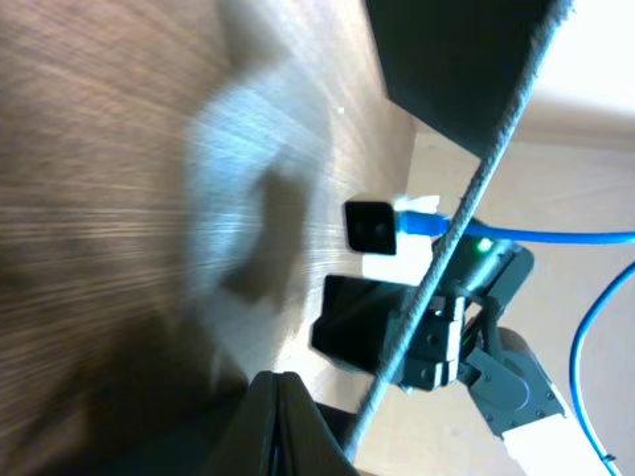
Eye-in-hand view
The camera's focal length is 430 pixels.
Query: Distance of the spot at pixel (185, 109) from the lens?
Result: 17.8 cm
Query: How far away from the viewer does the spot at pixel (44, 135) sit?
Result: 11.7 cm
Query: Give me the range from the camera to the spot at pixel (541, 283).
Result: 83.2 cm
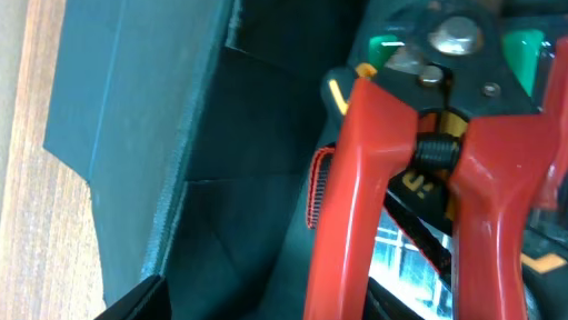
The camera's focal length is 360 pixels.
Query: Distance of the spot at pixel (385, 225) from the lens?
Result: 15.4 cm
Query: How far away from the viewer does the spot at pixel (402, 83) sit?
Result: 9.4 cm
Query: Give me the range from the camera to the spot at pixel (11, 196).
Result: 34.1 cm
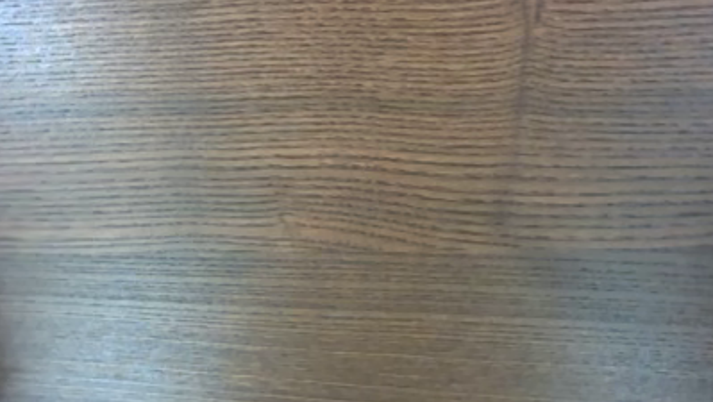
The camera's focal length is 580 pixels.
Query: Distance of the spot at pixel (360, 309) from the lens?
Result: 21.2 cm
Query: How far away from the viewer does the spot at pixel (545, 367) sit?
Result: 21.6 cm
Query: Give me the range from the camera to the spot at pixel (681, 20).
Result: 17.3 cm
